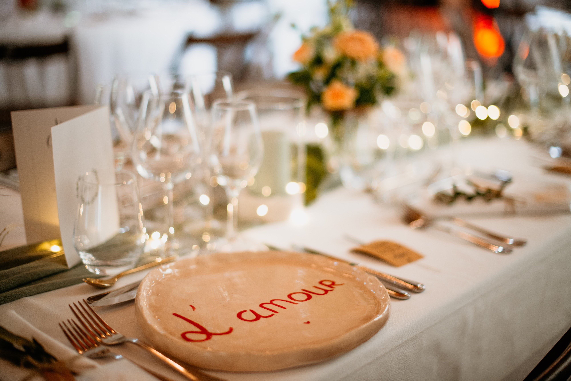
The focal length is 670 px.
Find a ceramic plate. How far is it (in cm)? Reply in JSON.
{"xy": [259, 309], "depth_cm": 64.7}
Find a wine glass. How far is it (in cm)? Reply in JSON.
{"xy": [202, 117], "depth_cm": 86.7}
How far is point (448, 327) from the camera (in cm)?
70.3
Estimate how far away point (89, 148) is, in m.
0.768
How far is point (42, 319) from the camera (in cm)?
65.6
